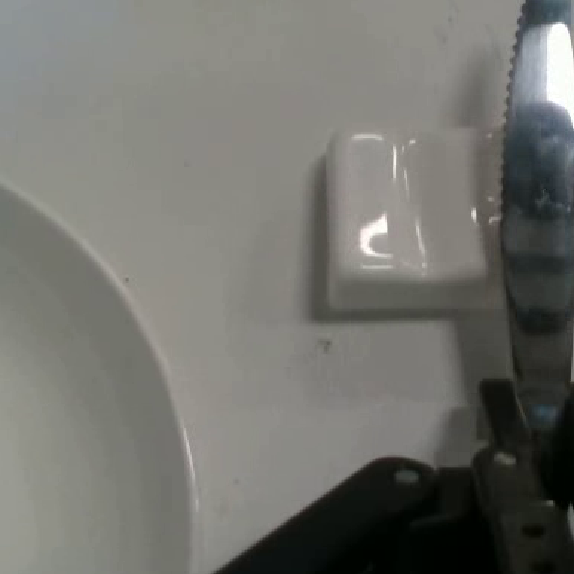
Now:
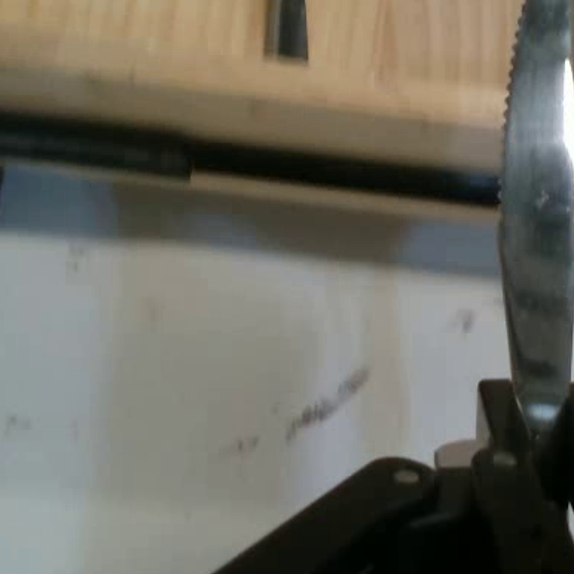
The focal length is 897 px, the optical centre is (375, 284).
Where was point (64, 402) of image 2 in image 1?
out of view
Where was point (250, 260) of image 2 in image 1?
out of view
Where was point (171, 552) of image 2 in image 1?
[40, 58]
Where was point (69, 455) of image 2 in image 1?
out of view
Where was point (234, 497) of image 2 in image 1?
out of view
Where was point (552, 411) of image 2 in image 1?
moved
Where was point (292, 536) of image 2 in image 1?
on the gripper
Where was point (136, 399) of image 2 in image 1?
out of view
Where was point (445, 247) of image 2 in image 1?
out of view
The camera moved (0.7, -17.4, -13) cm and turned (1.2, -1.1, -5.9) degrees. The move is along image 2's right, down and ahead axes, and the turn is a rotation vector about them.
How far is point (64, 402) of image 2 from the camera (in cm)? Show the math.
Same point in image 1: out of view, so can't triangulate
Estimated depth ≈ 38.6 cm
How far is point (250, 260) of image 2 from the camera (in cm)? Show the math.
Same point in image 1: out of view, so can't triangulate
Estimated depth ≈ 41.2 cm
